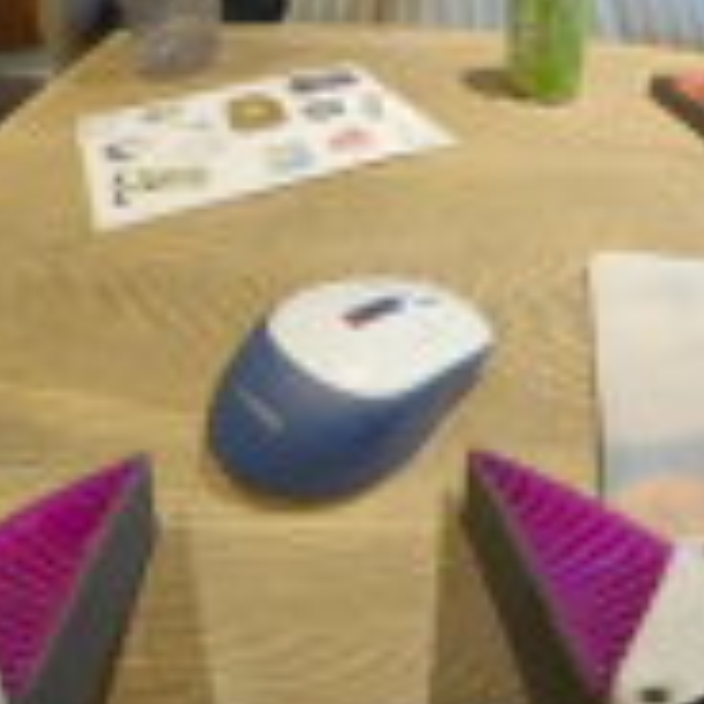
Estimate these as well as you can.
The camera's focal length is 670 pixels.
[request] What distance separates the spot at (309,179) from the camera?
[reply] approximately 36.6 centimetres
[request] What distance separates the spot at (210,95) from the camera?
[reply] approximately 45.7 centimetres
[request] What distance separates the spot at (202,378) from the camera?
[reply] approximately 25.8 centimetres
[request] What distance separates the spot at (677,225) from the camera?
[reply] approximately 32.6 centimetres
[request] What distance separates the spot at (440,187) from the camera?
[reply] approximately 35.9 centimetres
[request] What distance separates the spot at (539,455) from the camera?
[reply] approximately 22.9 centimetres
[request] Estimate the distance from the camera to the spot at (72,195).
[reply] approximately 36.1 centimetres
